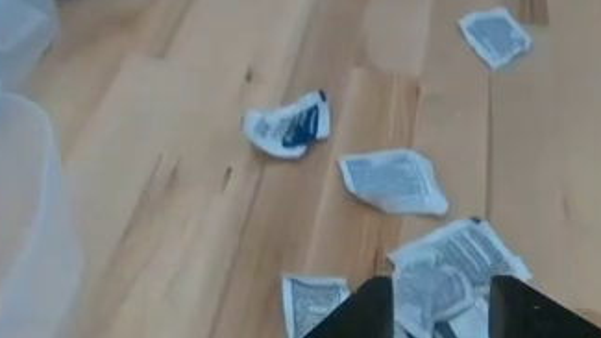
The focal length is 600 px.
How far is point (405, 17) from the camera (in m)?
0.409
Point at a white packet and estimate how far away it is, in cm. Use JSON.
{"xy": [389, 178], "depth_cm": 31.9}
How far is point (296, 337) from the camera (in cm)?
25.7
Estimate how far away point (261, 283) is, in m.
0.274
